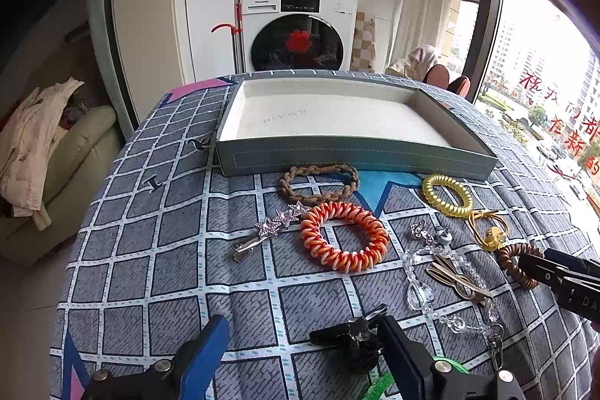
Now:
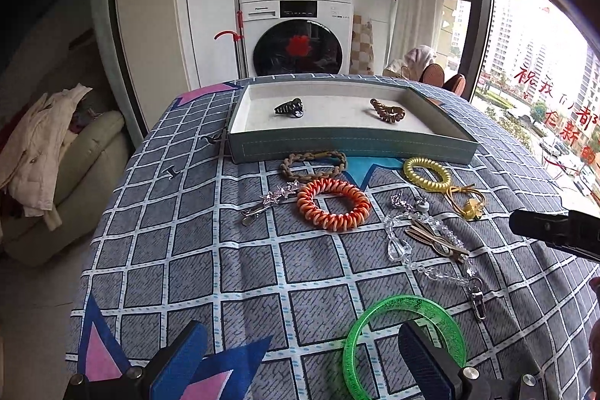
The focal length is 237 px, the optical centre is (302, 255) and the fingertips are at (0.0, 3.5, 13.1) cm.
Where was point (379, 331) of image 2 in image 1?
[394, 395]
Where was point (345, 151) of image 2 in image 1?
[355, 164]
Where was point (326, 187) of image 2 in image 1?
[336, 213]
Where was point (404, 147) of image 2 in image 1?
[420, 161]
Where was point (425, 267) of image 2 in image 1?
[447, 316]
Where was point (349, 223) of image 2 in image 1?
[364, 264]
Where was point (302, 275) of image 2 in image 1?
[307, 332]
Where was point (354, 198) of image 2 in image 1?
[370, 229]
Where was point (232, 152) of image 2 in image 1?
[221, 163]
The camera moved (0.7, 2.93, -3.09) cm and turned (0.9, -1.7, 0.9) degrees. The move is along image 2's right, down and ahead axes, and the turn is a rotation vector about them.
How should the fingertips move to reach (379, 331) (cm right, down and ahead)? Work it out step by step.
In image 1: (394, 395)
Lens distortion: too large to triangulate
Estimated depth ≈ 12.9 cm
Right of the camera ≈ 4.5 cm
Down from the camera ≈ 4.4 cm
Offset = (right, down, depth) - fingertips = (4.5, 4.4, 12.9) - (0.0, 3.5, 13.1) = (4.5, 0.9, -0.2) cm
Is that point where the fingertips would close? maybe
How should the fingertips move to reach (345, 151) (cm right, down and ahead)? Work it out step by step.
In image 1: (355, 164)
Lens distortion: small
Without the rotation = (355, 164) rotated by (-0.9, 1.7, -0.9) degrees = (361, 167)
Shift in x = 361 - 345 = 16 px
Pixels from centre = 361 - 302 = 59 px
Depth = (focal length * move right - pixels from centre * move ahead) / shift = (237 * 0.7 - 59 * (-3.09)) / 16 = (165.9 - (-182.31)) / 16 = 348.21 / 16 = 21.8 cm
Right of the camera ≈ 4.3 cm
Down from the camera ≈ -10.4 cm
Offset = (right, down, depth) - fingertips = (4.3, -10.4, 21.8) - (0.0, 3.5, 13.1) = (4.3, -13.9, 8.7) cm
Is that point where the fingertips would close? no
